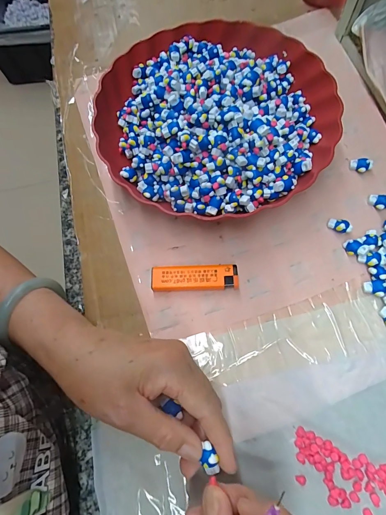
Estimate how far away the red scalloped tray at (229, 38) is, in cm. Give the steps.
Edge pixels: (92, 119), (341, 119)
Actual size ≈ 26.8 cm
Size in pixels = 341 - 92 = 249 px
Focal length ≈ 300 px
Depth = focal length · actual size / size in pixels = 300 · 26.8 / 249 = 32.3 cm
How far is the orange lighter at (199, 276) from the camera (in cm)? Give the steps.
Edge pixels: (150, 279), (238, 276)
Actual size ≈ 8.3 cm
Size in pixels = √((238 - 150)² + (279 - 276)²) = 88 px
Depth = focal length · actual size / size in pixels = 300 · 8.3 / 88 = 28.3 cm
